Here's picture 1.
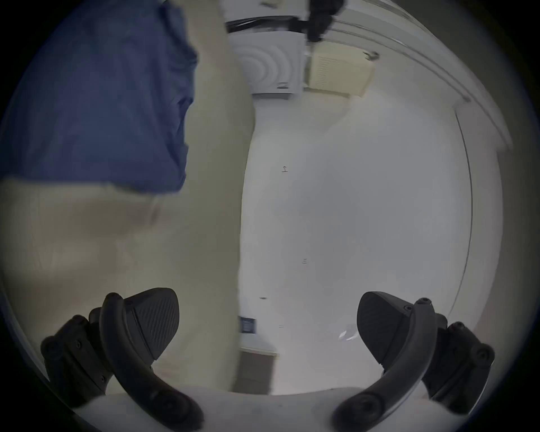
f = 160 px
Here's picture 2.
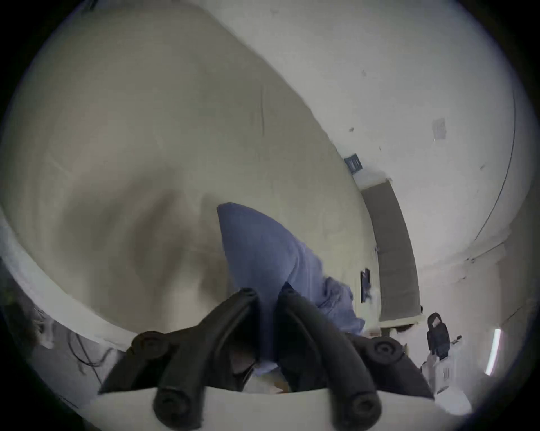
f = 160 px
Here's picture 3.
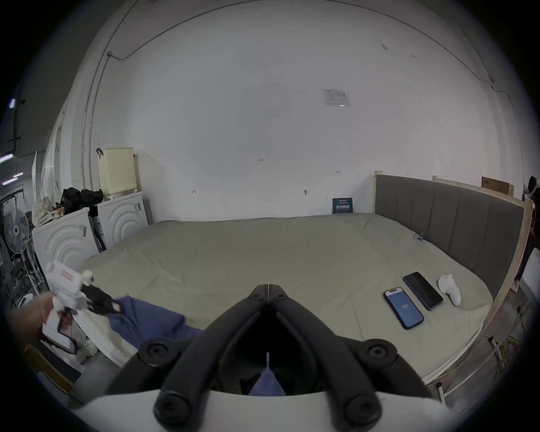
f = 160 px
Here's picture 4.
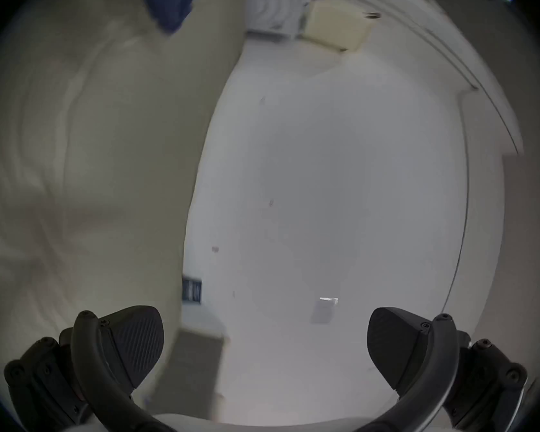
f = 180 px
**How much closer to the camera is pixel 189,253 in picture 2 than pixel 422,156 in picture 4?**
99.9 centimetres.

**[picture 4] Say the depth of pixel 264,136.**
Approx. 106.0 centimetres.

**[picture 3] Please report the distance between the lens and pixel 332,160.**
Approx. 115.3 centimetres.

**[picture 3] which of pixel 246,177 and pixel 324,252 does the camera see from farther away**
Pixel 246,177.

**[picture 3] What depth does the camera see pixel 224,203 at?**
Approx. 132.3 centimetres.

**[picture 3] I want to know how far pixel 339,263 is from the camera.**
Approx. 55.4 centimetres.

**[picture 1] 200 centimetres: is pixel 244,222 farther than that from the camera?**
No.

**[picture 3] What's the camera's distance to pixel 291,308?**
Approx. 7.8 centimetres.

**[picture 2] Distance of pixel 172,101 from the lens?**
Approx. 15.8 centimetres.

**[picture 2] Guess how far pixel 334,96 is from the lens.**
Approx. 80.0 centimetres.

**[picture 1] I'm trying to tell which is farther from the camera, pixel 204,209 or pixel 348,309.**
Pixel 348,309.

